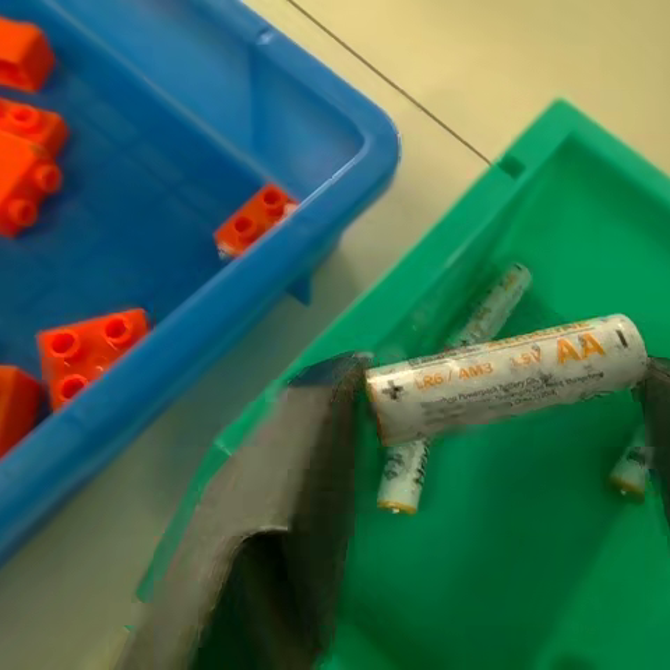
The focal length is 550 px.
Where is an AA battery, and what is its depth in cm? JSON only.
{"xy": [505, 374], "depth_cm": 9.5}
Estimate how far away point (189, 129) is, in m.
0.231
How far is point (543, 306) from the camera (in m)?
0.220
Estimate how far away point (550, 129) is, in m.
0.160
